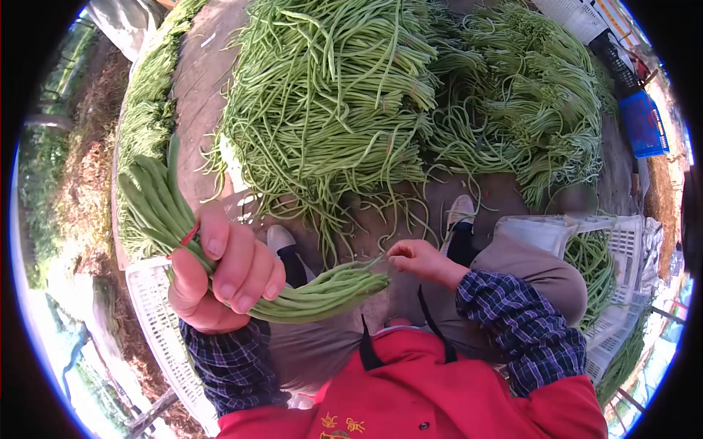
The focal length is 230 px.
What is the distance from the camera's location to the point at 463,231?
0.59 meters

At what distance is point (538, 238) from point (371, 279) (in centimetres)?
40.1

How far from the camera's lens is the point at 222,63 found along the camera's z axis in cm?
70.6

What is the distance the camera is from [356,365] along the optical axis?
1.106 feet

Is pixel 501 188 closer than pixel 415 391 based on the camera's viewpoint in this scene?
No

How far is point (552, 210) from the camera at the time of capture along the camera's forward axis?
2.083 feet

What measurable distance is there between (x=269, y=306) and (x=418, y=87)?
523 mm

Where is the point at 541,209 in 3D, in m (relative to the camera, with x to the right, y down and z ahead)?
(0.721, -0.046, 0.652)

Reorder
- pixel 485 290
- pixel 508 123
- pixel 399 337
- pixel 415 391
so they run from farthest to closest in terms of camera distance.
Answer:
pixel 508 123 > pixel 399 337 > pixel 485 290 > pixel 415 391

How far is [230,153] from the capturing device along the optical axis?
26.02 inches

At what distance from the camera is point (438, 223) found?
64.5cm

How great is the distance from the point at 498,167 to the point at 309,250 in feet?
2.17

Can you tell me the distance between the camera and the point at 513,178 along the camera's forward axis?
0.62 m

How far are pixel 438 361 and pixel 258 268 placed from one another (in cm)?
32.4

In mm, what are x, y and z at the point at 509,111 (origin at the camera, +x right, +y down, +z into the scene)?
(499, -354, 535)

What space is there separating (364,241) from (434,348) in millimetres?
398

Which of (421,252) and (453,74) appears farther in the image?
(453,74)

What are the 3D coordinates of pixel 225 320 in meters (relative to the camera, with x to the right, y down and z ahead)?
(-0.102, 0.079, 0.145)

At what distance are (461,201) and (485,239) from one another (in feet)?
0.63

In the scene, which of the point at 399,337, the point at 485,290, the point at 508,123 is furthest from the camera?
the point at 508,123

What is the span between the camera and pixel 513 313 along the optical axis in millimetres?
240

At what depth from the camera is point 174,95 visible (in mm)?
754

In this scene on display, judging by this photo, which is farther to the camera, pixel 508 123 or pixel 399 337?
pixel 508 123
